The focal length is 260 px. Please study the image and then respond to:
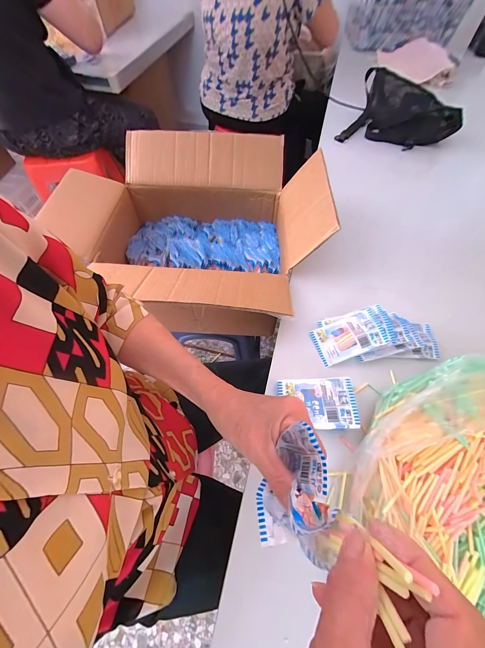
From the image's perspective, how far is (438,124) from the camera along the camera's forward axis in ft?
2.45

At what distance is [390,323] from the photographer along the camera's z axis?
16.89 inches

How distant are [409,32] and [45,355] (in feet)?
6.04

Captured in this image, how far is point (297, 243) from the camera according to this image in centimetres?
49.3

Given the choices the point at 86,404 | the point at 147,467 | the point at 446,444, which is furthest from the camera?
the point at 446,444

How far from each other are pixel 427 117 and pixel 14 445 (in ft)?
3.60

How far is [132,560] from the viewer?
30.0 cm

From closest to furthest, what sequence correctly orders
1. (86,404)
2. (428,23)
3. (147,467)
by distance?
(86,404)
(147,467)
(428,23)

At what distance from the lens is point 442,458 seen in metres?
0.31

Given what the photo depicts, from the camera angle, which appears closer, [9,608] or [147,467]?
[9,608]

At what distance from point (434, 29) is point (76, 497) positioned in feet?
6.32

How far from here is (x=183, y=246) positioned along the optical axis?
644mm

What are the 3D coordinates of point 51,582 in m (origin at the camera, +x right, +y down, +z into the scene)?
(-0.125, 0.168, 0.171)

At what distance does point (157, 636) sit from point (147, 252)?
1093mm

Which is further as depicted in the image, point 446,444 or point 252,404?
point 446,444

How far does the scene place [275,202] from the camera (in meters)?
0.66

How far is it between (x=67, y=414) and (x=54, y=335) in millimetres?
63

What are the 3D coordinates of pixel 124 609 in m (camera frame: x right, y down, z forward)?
(-0.144, 0.350, 0.322)

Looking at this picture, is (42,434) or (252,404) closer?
(42,434)

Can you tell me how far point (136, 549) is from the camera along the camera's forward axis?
30.5cm

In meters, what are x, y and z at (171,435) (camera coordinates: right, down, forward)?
(-0.108, 0.169, 0.400)

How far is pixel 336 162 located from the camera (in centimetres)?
86.6

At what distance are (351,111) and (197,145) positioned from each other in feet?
1.66
